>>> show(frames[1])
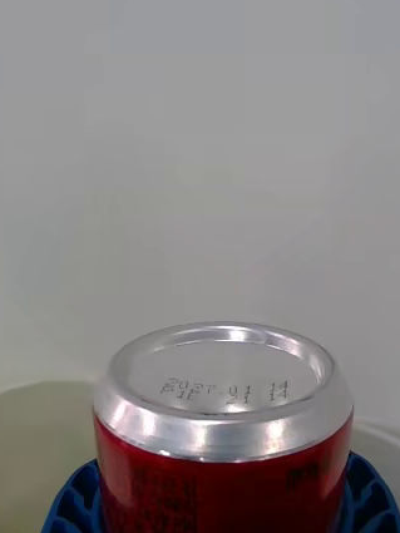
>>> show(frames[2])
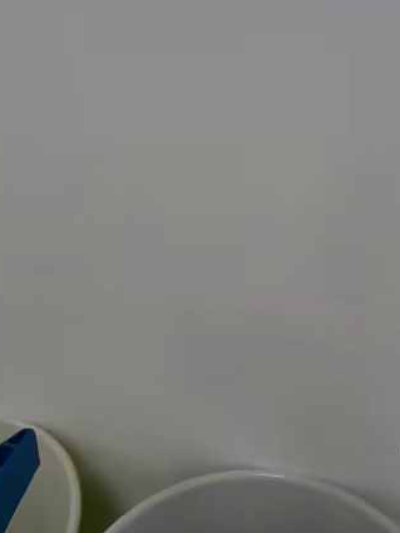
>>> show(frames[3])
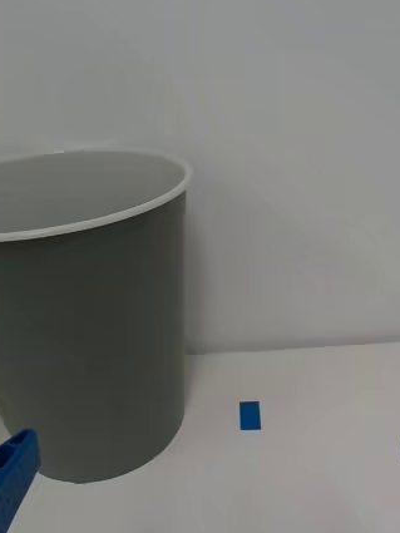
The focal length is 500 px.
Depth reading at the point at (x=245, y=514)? ~35.8 cm
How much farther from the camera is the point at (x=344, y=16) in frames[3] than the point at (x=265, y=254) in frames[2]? 15.4 cm
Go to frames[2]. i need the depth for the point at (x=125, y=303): ~29.0 cm
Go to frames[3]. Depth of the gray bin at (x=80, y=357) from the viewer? ~33.5 cm
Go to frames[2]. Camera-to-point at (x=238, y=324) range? ~26.9 cm
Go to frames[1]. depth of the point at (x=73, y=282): ~39.1 cm
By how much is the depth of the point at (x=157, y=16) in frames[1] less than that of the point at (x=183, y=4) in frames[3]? 10.5 cm
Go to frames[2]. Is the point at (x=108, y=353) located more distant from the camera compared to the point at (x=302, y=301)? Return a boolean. True
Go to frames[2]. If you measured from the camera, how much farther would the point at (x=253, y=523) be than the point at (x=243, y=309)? ~4.7 cm
